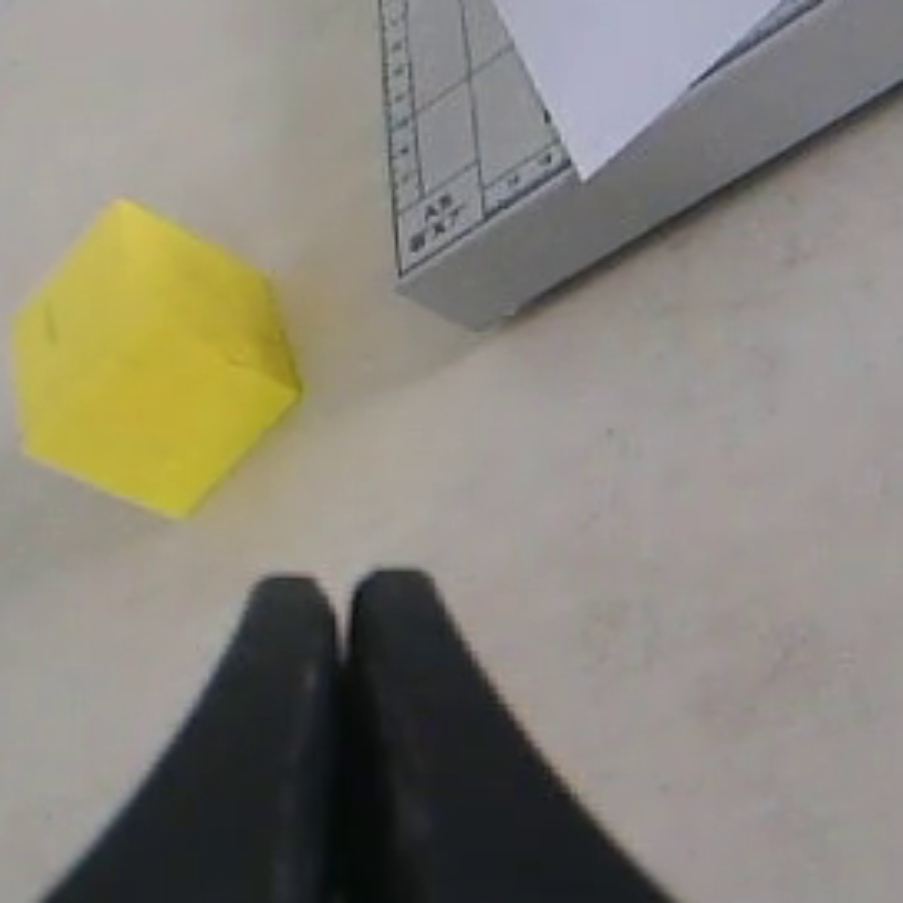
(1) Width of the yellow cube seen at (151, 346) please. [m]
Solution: 0.081 m.
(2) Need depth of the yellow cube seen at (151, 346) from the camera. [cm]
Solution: 46.6 cm.
